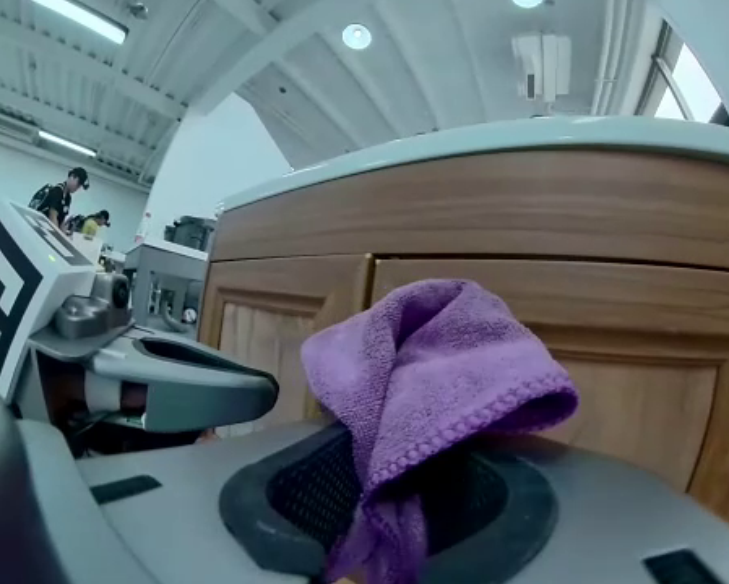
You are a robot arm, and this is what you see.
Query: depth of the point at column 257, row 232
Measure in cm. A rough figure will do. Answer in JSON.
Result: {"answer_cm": 26}
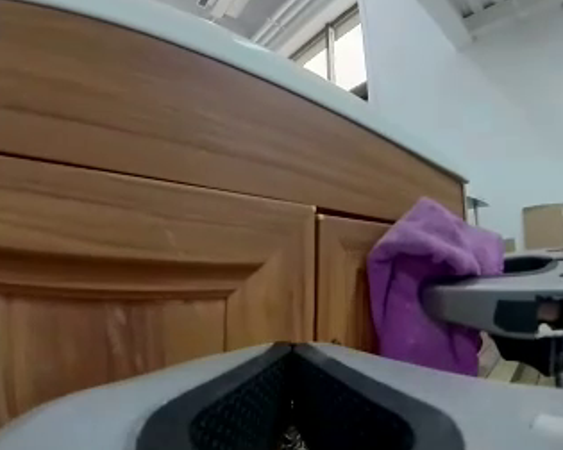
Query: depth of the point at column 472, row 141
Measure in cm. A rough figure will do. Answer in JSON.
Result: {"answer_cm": 204}
